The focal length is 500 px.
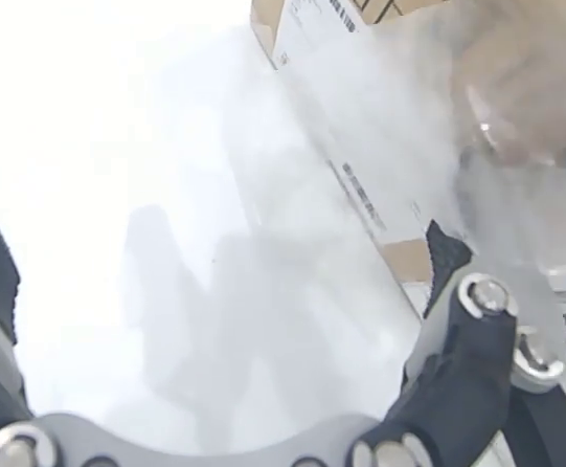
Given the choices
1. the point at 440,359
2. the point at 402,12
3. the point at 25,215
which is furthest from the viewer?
the point at 25,215

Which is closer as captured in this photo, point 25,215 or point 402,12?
point 402,12

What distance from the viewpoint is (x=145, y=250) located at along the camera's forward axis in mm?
230

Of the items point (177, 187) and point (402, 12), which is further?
point (177, 187)

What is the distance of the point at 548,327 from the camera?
97mm

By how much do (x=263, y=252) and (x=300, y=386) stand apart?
0.059 m

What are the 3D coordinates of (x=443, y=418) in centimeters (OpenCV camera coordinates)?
(2.2, 2.5, 7.9)

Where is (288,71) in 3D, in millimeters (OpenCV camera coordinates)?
(3, -76, 231)

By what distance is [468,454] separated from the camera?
0.078 metres

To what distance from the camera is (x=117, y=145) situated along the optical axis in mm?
232

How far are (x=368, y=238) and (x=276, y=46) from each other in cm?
9.9

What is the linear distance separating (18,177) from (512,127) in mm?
208

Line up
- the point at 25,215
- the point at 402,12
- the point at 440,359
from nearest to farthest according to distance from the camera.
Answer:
the point at 440,359 → the point at 402,12 → the point at 25,215

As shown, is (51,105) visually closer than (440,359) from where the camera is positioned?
No

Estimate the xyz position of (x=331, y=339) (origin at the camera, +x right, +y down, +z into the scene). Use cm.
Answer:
(2.1, 4.6, 24.0)

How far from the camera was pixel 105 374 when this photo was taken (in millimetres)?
224

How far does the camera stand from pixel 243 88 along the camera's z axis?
24.3 centimetres

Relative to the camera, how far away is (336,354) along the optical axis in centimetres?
24.0

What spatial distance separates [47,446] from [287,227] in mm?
183

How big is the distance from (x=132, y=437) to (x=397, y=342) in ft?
0.402

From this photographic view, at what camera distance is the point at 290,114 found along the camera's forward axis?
245 mm

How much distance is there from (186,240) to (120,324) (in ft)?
0.154

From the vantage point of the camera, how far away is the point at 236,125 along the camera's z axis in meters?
0.241
